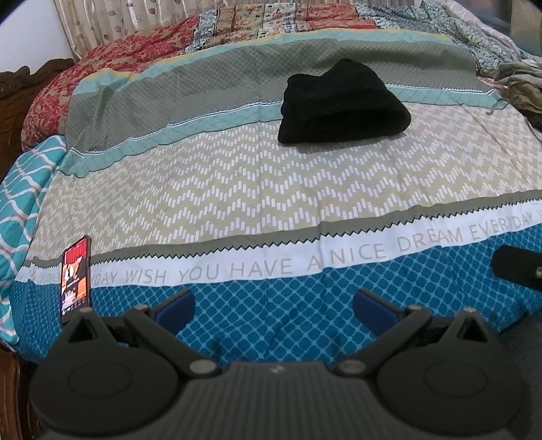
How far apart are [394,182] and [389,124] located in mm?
110

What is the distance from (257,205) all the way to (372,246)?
15.6 centimetres

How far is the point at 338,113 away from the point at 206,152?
9.32 inches

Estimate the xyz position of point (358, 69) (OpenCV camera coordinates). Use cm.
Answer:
(14.9, -29.9, 37.6)

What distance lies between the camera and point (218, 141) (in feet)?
1.448

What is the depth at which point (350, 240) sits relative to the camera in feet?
0.883

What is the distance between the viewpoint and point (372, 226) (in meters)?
0.274

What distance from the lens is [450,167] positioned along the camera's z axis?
29.3 cm

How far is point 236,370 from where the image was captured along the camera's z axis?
0.061 m

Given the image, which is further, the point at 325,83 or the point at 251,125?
the point at 251,125

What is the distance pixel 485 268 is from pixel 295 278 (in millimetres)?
223

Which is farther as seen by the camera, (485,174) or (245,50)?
(245,50)

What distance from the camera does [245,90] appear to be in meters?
0.553

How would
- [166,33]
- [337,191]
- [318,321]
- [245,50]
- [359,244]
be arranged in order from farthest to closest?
1. [166,33]
2. [245,50]
3. [337,191]
4. [359,244]
5. [318,321]

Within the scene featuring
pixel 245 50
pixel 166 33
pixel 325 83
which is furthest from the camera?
pixel 166 33

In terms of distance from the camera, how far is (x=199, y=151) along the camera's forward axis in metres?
0.429

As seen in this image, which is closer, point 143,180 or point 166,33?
point 143,180

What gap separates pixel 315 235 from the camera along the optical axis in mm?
286

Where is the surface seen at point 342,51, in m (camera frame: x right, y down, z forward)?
(0.169, -0.467, 0.515)

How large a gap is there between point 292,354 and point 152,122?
24.57 inches

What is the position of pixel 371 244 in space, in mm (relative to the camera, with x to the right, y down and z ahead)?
(103, 14, 261)

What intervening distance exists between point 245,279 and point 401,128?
328 mm

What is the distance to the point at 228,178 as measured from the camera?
37.0 cm
